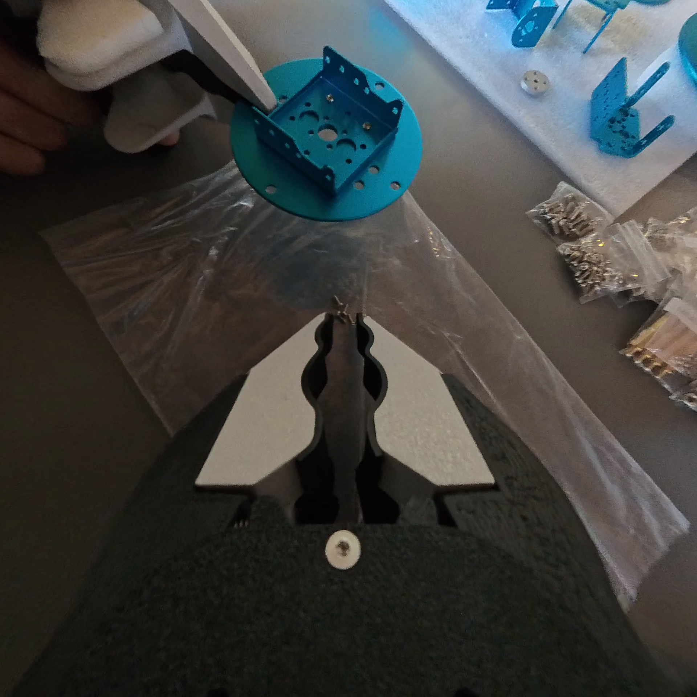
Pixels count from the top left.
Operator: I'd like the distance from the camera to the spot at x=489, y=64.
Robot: 21.5 cm.
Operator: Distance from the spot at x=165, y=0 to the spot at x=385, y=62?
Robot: 16.2 cm.
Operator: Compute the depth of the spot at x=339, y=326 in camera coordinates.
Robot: 15.5 cm.
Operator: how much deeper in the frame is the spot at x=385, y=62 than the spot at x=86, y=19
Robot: 10.9 cm.
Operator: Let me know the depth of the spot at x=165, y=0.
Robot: 10.2 cm.
